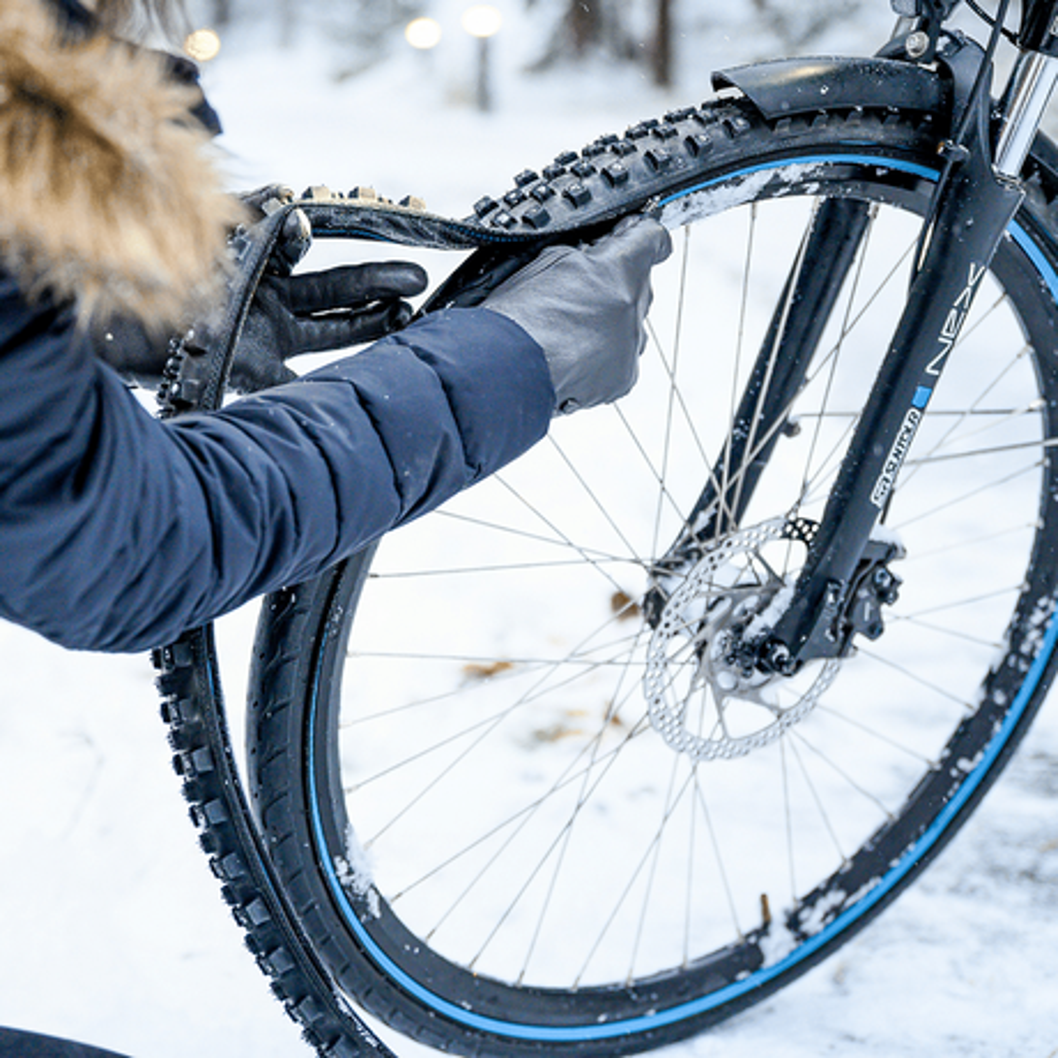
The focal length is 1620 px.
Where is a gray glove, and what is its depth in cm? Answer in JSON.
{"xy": [589, 309], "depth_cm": 89.6}
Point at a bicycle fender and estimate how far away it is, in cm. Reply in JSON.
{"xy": [836, 86], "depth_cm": 99.0}
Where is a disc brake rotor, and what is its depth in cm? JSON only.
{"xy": [711, 661], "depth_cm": 117.7}
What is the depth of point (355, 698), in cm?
157.0
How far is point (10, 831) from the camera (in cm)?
135.3
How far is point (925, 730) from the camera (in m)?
1.600
